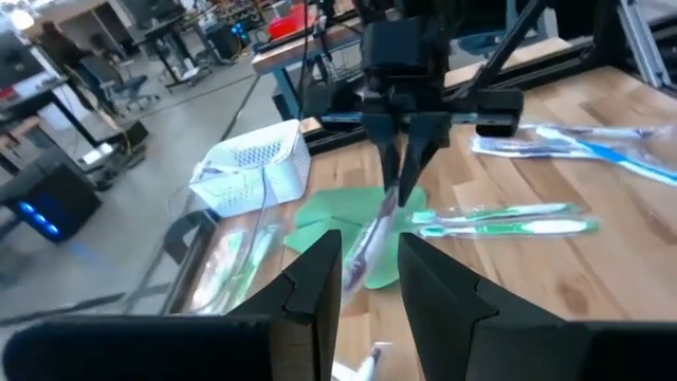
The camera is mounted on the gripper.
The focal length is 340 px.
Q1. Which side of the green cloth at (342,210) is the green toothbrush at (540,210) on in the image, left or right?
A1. right

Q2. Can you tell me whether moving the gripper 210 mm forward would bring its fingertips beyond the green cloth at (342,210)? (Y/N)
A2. N

